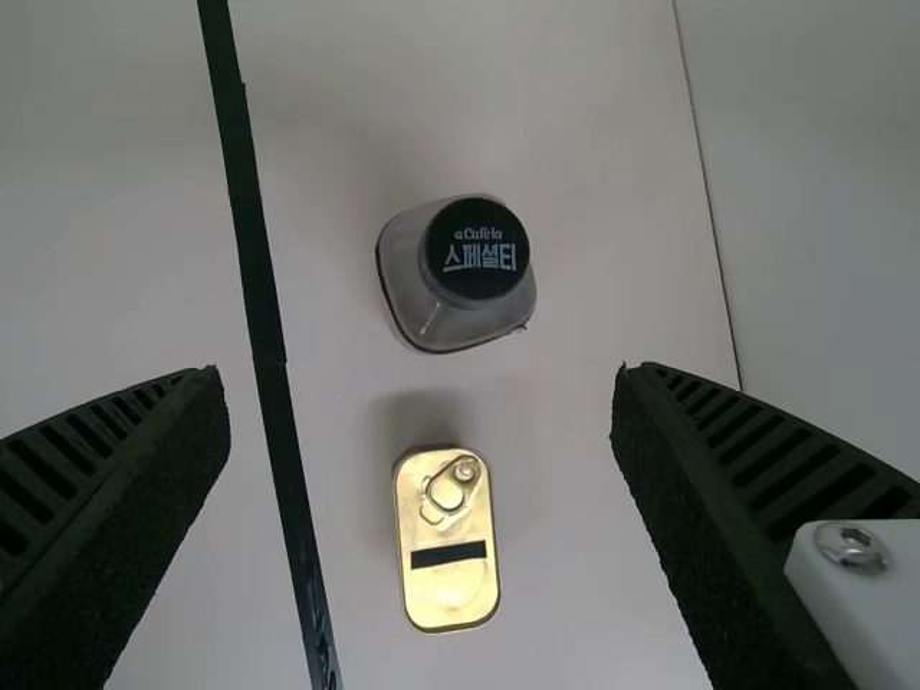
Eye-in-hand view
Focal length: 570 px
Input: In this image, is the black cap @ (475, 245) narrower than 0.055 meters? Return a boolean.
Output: True
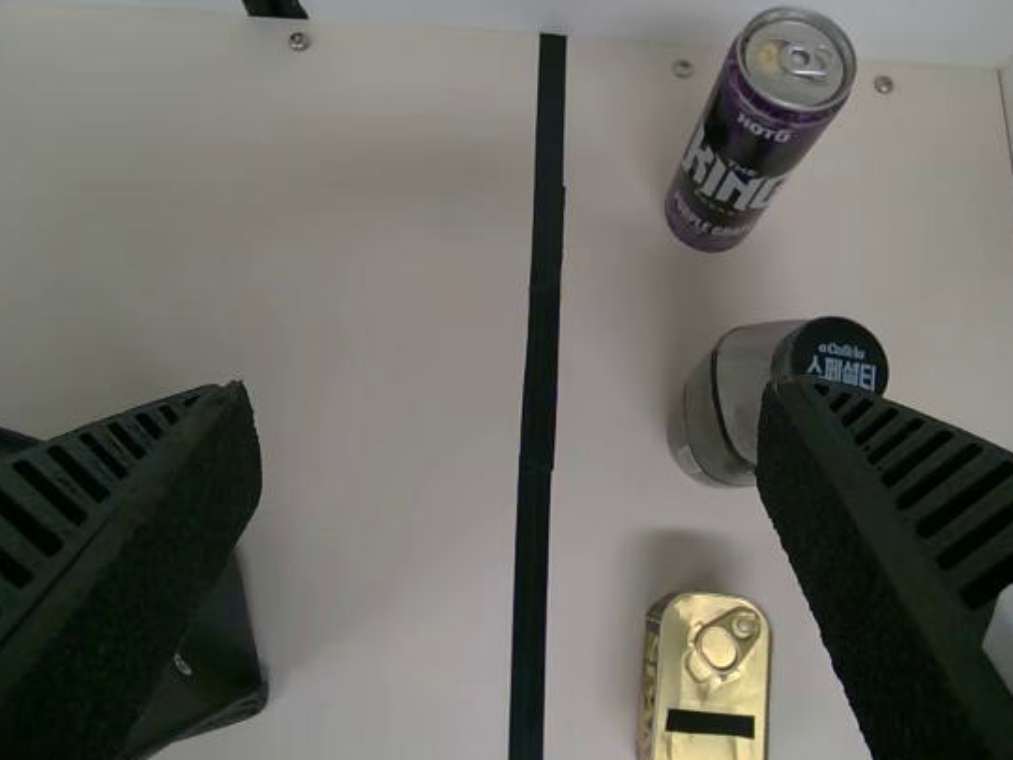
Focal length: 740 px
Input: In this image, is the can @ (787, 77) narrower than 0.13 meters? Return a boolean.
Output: True
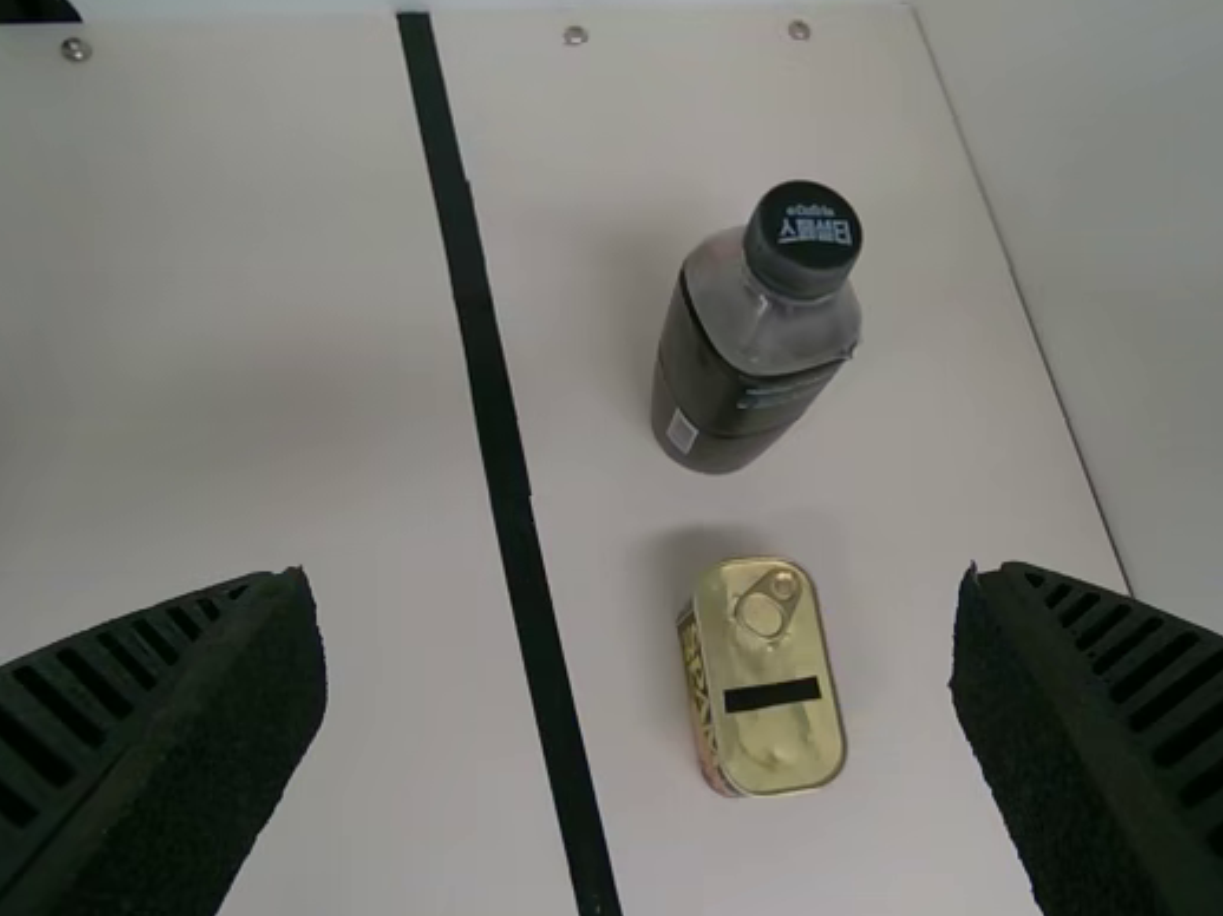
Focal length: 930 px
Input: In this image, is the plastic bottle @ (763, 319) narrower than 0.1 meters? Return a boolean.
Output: True
